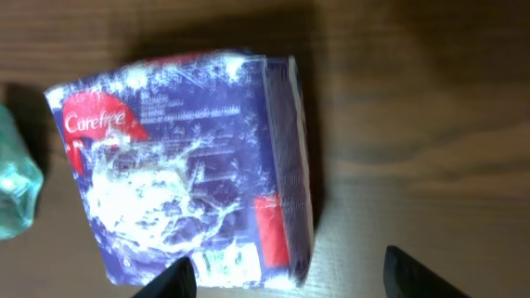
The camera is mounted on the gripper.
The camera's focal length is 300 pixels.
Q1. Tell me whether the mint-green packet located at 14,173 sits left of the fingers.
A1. yep

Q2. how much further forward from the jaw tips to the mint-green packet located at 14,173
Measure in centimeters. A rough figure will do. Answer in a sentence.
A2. Ignoring sideways offset, the mint-green packet located at 14,173 is ahead of the fingertips along the gripper's axis by 12cm.

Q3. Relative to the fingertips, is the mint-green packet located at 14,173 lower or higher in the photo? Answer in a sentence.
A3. In the photo, the mint-green packet located at 14,173 appears higher than the fingertips.

